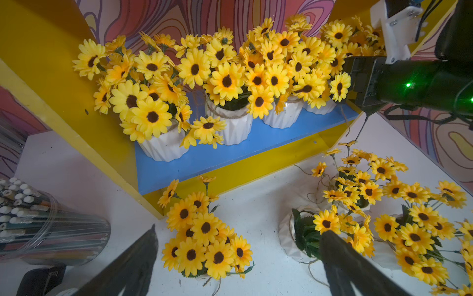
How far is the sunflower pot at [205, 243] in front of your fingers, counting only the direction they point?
7.0 cm
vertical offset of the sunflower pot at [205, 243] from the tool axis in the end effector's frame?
10.8 cm down
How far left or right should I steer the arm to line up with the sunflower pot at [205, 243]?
4.1 cm to the left
